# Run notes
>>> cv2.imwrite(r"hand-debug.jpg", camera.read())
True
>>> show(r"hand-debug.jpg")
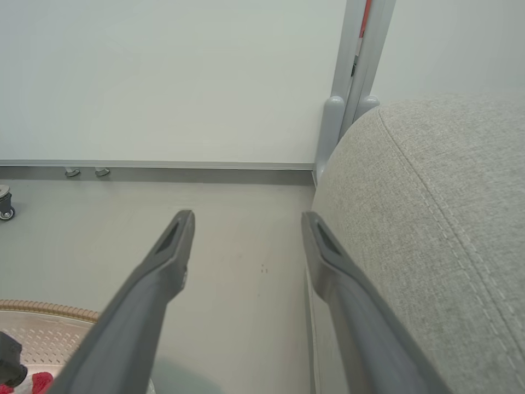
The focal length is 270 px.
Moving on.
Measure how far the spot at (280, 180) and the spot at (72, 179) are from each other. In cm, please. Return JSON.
{"answer_cm": 57.6}

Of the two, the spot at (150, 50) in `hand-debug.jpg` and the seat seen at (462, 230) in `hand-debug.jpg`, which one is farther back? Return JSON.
{"answer": "spot at (150, 50) in `hand-debug.jpg`"}

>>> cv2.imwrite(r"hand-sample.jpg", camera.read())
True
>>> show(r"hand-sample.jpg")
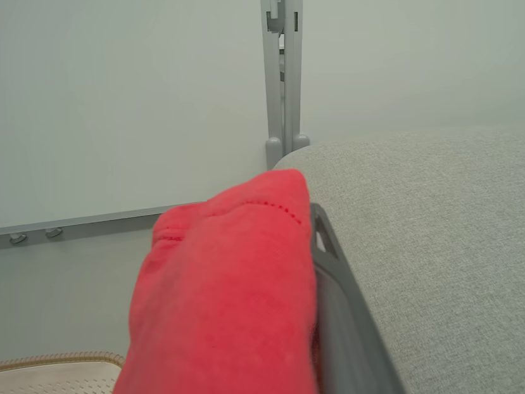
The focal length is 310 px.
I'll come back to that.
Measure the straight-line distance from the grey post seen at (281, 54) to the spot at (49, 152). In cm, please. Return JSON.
{"answer_cm": 53.4}

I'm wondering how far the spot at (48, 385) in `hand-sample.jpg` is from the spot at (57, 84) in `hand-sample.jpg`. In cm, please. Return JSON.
{"answer_cm": 51.2}

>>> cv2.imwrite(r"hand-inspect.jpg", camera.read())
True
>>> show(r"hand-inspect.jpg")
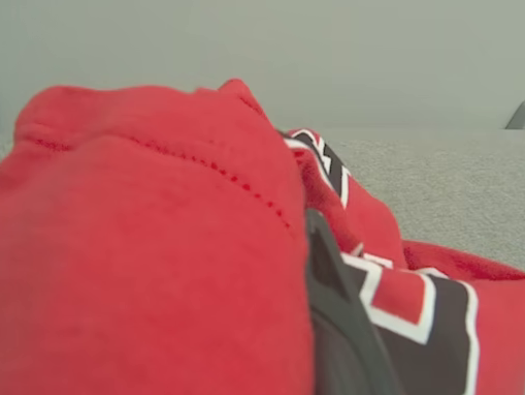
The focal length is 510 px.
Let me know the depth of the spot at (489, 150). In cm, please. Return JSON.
{"answer_cm": 37.9}

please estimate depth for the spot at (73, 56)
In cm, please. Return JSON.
{"answer_cm": 51.3}

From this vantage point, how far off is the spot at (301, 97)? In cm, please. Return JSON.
{"answer_cm": 68.9}

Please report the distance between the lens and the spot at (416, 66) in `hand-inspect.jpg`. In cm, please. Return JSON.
{"answer_cm": 75.2}

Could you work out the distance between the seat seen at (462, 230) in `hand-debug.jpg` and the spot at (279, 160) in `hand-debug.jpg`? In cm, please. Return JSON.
{"answer_cm": 49.9}

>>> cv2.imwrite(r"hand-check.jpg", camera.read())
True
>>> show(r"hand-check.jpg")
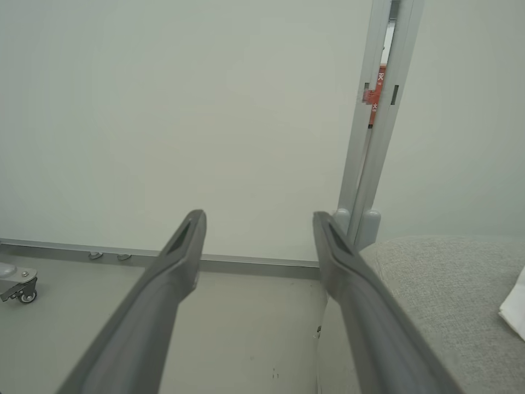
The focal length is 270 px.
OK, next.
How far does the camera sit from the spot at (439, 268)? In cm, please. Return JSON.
{"answer_cm": 28.4}

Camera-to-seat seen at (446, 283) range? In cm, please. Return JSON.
{"answer_cm": 26.3}

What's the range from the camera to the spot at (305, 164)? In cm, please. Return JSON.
{"answer_cm": 57.1}

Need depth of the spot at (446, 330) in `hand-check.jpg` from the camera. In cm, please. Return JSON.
{"answer_cm": 22.4}

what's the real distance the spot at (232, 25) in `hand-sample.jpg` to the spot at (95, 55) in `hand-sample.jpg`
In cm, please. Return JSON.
{"answer_cm": 26.3}

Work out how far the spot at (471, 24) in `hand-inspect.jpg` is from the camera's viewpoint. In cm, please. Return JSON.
{"answer_cm": 74.1}

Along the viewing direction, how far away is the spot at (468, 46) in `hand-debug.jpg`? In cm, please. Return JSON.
{"answer_cm": 48.1}

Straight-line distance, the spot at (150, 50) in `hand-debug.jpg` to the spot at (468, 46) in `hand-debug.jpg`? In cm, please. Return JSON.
{"answer_cm": 56.7}

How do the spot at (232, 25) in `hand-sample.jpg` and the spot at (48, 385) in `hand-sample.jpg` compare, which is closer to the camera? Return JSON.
{"answer": "spot at (48, 385) in `hand-sample.jpg`"}

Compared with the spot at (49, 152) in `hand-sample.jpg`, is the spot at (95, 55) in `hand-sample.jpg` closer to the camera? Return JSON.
{"answer": true}

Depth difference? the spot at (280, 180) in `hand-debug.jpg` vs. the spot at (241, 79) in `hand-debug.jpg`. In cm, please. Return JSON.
{"answer_cm": 19.0}

